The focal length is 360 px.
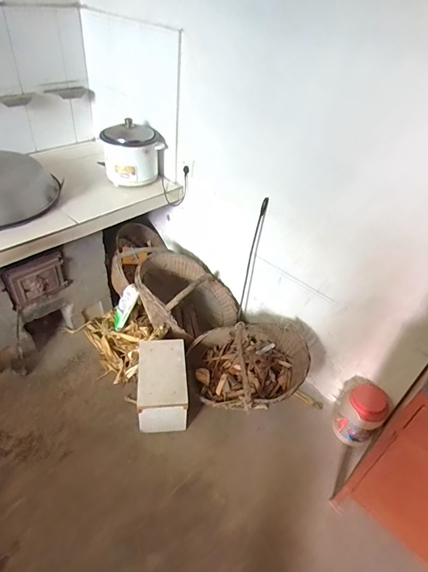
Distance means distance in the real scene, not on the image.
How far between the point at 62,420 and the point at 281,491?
1.046m

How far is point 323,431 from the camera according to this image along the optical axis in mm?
1702

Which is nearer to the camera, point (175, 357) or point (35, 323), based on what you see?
point (175, 357)

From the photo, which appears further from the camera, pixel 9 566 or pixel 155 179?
pixel 155 179

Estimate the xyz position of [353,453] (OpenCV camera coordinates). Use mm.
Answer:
(621, 749, 1623)

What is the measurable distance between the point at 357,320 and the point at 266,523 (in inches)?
35.48

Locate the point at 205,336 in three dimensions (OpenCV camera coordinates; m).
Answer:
(-0.042, 0.250, 1.799)

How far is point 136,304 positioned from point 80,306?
1.106 ft

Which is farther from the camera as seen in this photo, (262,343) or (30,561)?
(262,343)

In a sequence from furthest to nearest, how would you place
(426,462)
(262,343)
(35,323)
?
1. (35,323)
2. (262,343)
3. (426,462)

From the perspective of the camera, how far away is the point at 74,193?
1.849m

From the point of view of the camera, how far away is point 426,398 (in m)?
0.968

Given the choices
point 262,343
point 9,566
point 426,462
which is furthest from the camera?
point 262,343

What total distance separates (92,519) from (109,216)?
1.297m

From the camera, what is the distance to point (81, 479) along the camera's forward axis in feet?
4.974

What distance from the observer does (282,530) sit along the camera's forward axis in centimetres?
141.3

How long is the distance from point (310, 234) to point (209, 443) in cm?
103.2

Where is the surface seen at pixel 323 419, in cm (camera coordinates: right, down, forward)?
(53.4, 64.6, 176.4)

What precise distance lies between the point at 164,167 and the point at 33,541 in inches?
69.37

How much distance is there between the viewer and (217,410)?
1.676m

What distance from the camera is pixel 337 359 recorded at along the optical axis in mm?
1741

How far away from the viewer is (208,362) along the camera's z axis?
1802 millimetres

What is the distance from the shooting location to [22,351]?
1.883 meters
